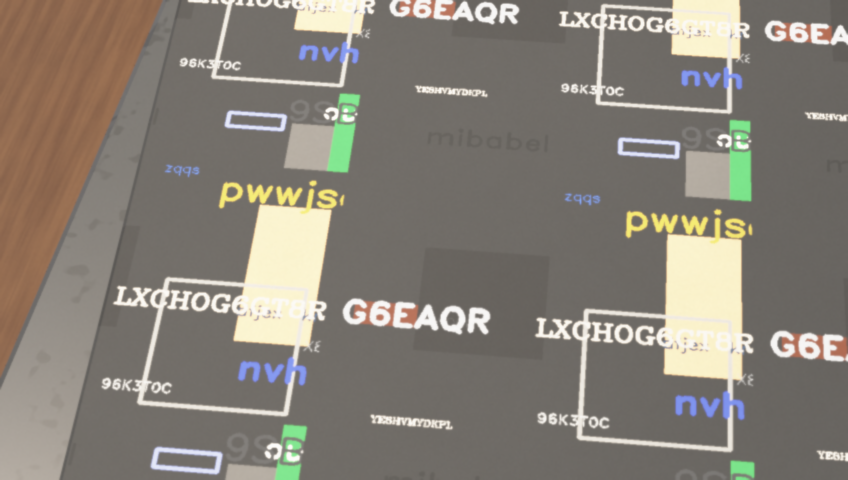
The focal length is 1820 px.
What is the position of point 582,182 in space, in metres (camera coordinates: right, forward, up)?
(0.032, 0.365, 0.012)

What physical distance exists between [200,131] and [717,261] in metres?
0.108

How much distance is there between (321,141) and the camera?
372 mm

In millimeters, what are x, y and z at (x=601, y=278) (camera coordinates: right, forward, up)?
(34, 350, -7)

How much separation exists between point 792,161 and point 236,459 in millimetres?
128

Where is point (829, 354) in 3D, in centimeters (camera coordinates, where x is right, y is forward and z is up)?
(7.5, 33.9, -2.1)

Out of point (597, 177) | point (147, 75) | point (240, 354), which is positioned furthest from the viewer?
point (147, 75)

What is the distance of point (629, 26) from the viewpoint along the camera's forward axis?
390 millimetres

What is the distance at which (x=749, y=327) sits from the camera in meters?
0.343

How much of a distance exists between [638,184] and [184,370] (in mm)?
98

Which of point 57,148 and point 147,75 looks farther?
point 57,148

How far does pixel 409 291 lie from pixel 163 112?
0.225ft

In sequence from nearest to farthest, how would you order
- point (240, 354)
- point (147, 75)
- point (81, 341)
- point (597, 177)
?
point (240, 354) → point (597, 177) → point (81, 341) → point (147, 75)

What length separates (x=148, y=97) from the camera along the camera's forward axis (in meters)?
0.463

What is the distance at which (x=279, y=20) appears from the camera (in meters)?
0.392

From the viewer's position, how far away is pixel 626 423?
13.02 inches

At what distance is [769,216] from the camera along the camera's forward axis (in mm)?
359

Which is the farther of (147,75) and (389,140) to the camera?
(147,75)

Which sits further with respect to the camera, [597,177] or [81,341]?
[81,341]

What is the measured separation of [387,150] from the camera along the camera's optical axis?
37.0cm

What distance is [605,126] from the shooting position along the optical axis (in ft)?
1.225
